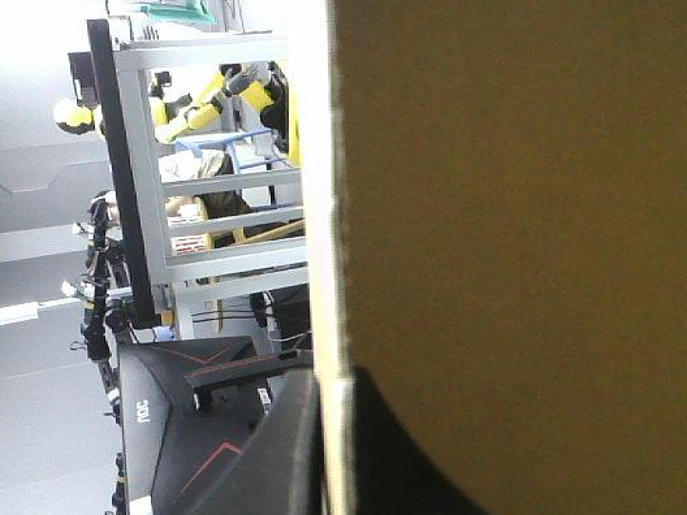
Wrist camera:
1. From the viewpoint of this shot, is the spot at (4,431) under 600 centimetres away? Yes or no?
Yes
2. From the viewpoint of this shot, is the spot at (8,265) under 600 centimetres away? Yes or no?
Yes
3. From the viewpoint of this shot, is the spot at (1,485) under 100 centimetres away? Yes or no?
No
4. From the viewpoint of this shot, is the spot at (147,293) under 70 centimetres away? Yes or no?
No
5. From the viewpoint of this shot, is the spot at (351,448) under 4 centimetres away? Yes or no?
No
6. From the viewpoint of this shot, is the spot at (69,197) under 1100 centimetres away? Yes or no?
Yes
